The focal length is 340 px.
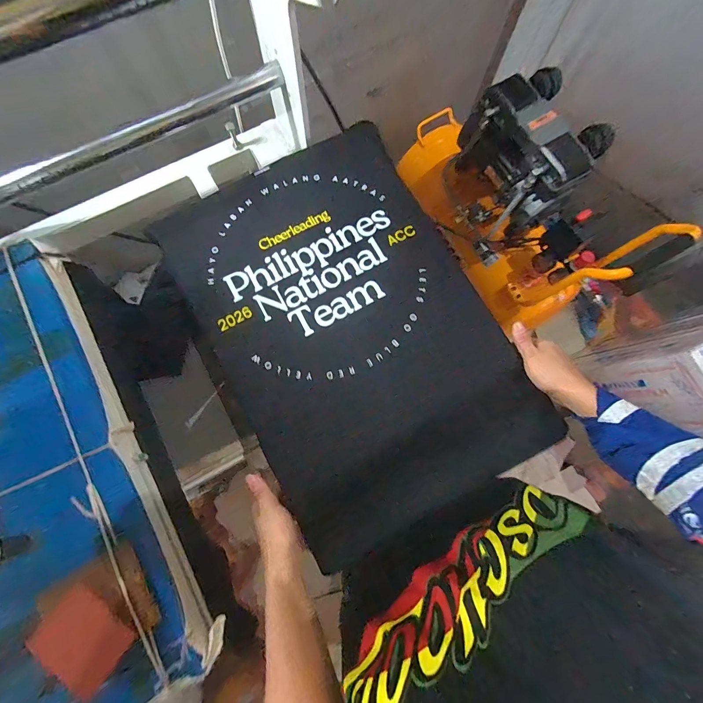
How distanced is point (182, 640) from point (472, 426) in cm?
44.3

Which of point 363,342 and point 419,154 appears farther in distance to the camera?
point 419,154

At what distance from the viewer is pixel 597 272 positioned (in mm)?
664

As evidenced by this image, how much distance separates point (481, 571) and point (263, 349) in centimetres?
37.4

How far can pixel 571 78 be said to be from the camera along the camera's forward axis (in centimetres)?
106.9

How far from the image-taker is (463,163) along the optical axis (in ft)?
2.891

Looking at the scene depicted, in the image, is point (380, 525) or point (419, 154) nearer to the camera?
point (380, 525)

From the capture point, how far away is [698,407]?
2.707 ft

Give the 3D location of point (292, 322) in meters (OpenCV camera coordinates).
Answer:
(-0.089, -0.043, 0.509)

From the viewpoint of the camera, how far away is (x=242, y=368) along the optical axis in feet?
1.614

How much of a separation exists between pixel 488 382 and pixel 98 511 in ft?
1.761

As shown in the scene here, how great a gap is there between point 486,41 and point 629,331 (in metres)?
1.236

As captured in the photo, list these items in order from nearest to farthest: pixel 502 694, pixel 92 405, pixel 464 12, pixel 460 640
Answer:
pixel 502 694, pixel 460 640, pixel 92 405, pixel 464 12

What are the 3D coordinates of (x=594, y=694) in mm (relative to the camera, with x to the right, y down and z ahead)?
(119, 168, 165)

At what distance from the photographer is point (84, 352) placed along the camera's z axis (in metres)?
0.461

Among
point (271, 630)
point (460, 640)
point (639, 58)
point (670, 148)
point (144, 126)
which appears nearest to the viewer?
point (460, 640)

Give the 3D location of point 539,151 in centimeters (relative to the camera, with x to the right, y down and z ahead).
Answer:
(38.8, -41.2, 69.8)

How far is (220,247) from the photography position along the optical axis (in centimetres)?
53.5

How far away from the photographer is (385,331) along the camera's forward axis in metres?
0.505

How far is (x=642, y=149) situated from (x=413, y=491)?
1545 millimetres

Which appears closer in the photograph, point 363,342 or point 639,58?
point 363,342

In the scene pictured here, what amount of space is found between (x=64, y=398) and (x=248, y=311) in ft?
0.837

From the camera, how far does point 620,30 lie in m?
0.868
